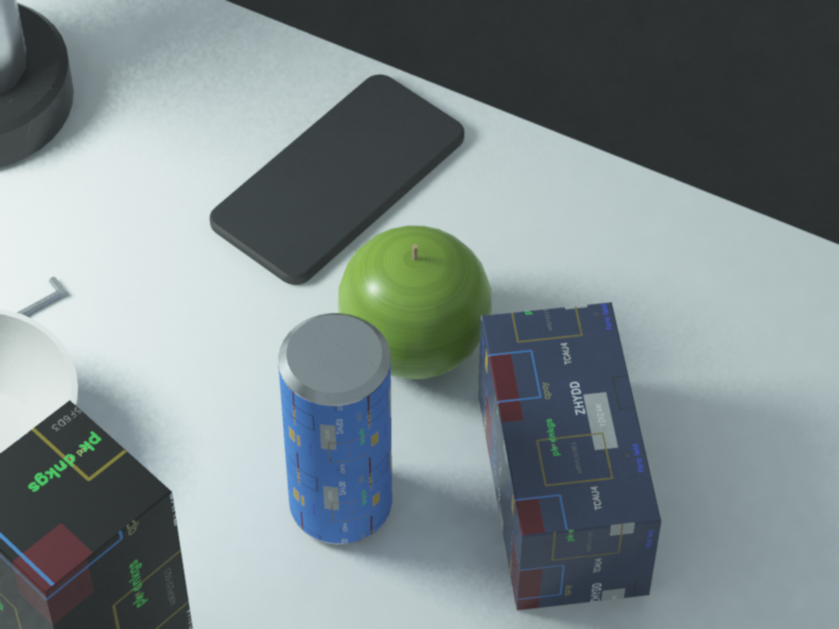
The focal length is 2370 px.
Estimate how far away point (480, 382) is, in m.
1.241
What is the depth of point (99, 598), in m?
1.015
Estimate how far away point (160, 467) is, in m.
1.234
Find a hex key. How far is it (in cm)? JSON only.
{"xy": [47, 299], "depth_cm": 129.2}
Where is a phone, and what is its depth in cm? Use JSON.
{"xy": [336, 178], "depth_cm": 133.8}
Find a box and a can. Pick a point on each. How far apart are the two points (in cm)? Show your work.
Box: pixel (567, 456), depth ≈ 115.2 cm
Can: pixel (337, 427), depth ≈ 111.5 cm
Difference in the image plane ≈ 11.2 cm
Depth difference = 115.2 - 111.5 = 3.7 cm
Distance = √(difference in the image plane² + depth difference²) = √(11.2² + 3.7²) = 11.8 cm
